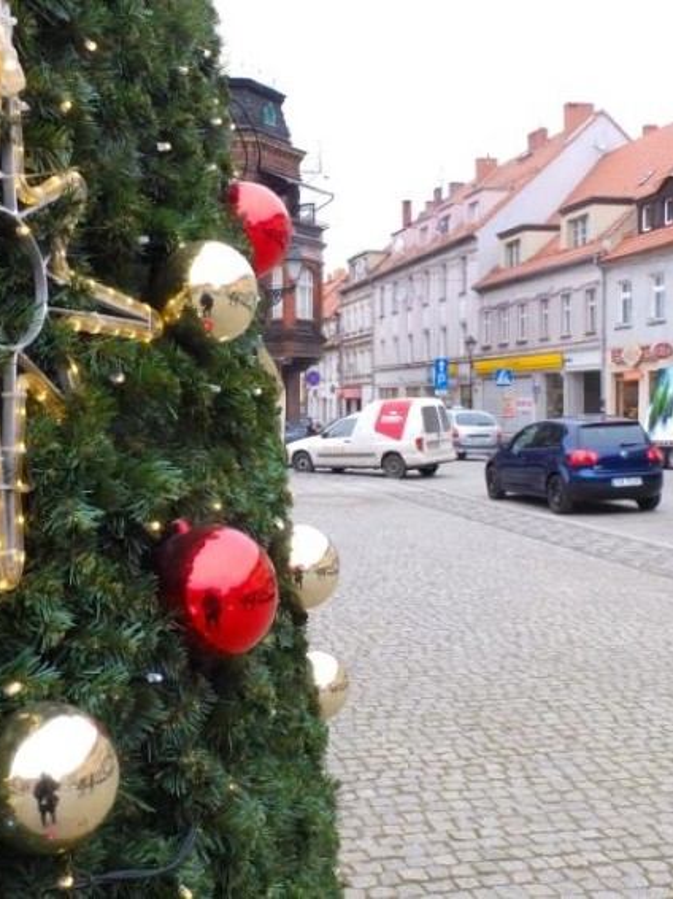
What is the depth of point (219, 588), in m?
1.646
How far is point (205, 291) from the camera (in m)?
1.772
